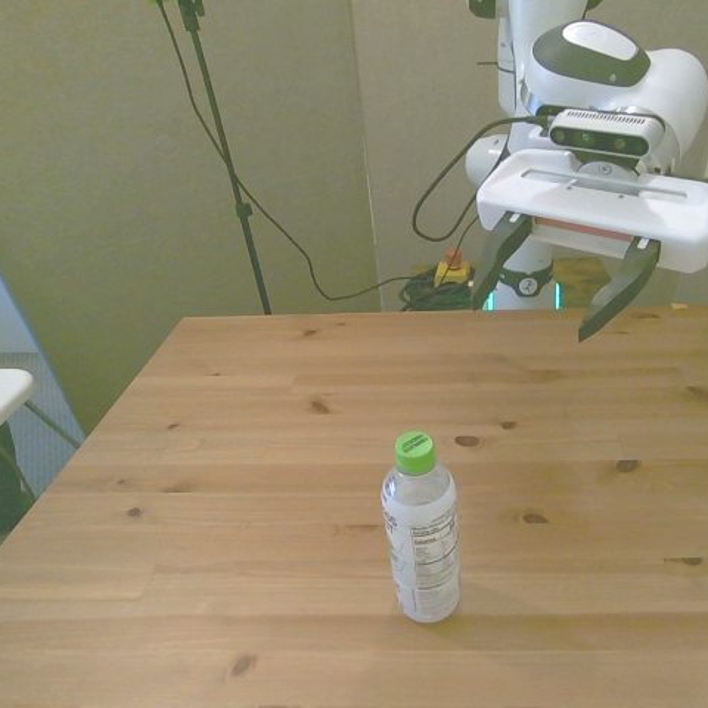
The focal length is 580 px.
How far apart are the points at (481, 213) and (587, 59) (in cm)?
16.4
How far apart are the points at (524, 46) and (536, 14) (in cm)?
3.5
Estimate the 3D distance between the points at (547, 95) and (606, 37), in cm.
7.0
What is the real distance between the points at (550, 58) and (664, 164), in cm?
14.5
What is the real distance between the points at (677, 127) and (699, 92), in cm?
5.6
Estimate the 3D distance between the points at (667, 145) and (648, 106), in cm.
4.1
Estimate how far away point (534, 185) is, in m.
0.50
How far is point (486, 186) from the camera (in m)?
0.51
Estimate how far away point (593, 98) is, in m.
0.53
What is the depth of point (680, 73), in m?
0.53
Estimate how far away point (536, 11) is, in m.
0.67
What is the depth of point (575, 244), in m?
0.49
